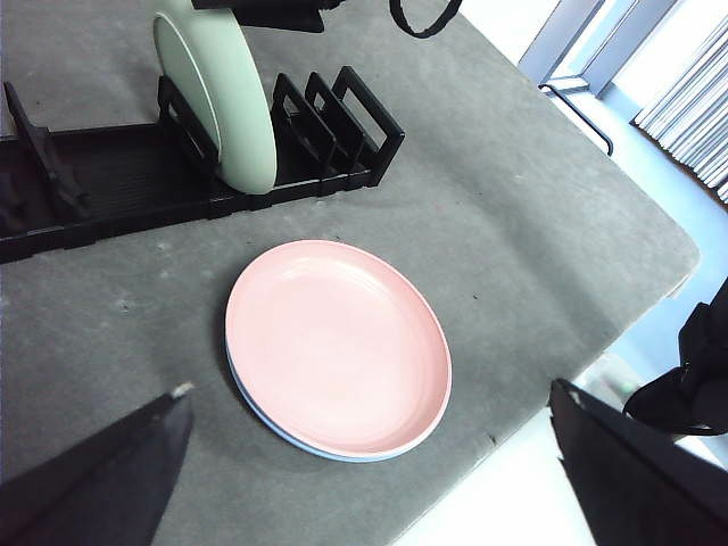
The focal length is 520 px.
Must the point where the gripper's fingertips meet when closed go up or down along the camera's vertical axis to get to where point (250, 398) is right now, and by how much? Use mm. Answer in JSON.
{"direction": "down", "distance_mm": 61}

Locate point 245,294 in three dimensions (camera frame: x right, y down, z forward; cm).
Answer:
(-10.5, 1.7, 42.4)

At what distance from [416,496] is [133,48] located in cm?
56.6

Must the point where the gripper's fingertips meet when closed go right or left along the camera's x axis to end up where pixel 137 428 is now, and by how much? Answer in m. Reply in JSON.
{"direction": "left", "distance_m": 0.046}

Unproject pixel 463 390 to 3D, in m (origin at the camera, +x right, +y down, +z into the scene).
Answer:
(0.086, 0.112, 0.491)

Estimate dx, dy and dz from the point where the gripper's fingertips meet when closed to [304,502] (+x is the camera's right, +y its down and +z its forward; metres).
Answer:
(-0.050, 0.134, 0.247)

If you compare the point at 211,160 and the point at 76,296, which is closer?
the point at 76,296

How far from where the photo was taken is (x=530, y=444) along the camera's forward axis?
1.595 ft

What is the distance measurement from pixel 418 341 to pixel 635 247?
0.479 m

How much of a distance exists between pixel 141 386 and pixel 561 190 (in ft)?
2.169

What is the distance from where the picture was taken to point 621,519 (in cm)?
9.2

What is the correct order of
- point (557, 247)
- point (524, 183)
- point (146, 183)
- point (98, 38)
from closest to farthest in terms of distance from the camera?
1. point (146, 183)
2. point (98, 38)
3. point (557, 247)
4. point (524, 183)

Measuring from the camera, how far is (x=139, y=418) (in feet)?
0.341

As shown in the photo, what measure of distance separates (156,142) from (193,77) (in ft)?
0.468

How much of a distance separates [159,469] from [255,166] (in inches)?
13.19

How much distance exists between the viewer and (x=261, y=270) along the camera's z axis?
1.442 feet

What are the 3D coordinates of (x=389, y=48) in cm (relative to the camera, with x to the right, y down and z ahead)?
(2.8, -37.2, 85.6)

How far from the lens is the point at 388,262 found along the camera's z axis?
556 millimetres

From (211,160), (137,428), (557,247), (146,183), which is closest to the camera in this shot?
(137,428)

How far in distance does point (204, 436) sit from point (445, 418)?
0.208 meters

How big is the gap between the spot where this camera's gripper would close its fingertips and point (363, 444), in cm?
29.3

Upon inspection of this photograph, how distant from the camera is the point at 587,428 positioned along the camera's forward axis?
0.101m

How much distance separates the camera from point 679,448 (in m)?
0.086

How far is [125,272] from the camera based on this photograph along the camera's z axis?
423mm

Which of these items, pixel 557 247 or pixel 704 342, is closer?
pixel 704 342

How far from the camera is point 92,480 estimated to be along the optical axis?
86 mm
